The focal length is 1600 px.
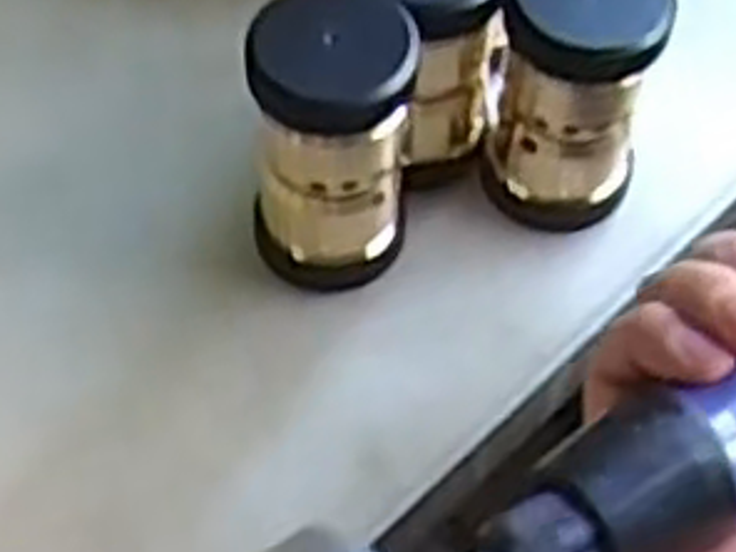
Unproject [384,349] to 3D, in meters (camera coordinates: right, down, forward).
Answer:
(0.005, 0.022, 0.475)

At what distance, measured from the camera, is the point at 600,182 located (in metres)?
0.489

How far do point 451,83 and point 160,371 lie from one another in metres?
0.120

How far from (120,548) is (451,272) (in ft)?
0.433

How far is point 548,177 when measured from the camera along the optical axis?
18.93 inches

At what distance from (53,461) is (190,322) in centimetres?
6.0

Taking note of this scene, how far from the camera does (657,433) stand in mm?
366

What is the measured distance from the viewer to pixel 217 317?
1.571 ft

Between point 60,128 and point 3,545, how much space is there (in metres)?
0.149

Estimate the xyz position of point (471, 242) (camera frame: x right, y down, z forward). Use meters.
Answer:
(0.032, -0.010, 0.496)

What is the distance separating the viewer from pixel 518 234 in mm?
500

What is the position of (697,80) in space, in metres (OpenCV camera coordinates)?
(0.111, -0.066, 0.549)

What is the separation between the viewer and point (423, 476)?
0.452 meters

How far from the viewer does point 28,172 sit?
1.668 ft

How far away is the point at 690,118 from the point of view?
0.542 metres

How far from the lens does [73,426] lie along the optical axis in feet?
1.504
